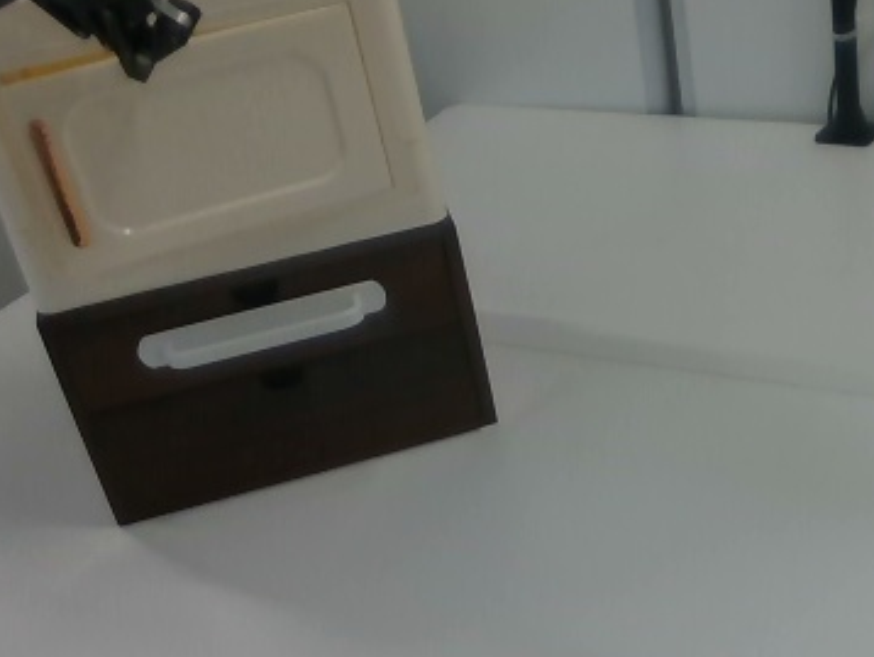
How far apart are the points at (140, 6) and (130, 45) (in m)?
0.05
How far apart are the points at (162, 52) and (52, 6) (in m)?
0.08
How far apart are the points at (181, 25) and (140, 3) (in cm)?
3.1
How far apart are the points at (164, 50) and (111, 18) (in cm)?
4.4
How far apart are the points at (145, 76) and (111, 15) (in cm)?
9.9
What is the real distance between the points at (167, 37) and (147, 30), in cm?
4.7
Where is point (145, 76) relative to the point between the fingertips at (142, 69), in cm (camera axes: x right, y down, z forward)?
0.4, 0.7, -0.7
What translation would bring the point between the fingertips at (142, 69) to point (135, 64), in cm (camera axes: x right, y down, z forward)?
0.4, 0.3, -2.8
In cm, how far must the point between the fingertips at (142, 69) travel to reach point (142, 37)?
5.4
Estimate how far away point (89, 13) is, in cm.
101.5
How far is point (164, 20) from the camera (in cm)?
101.3
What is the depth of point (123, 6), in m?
1.00
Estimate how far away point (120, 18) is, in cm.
100.8
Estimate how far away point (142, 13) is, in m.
1.00
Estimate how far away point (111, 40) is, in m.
1.05
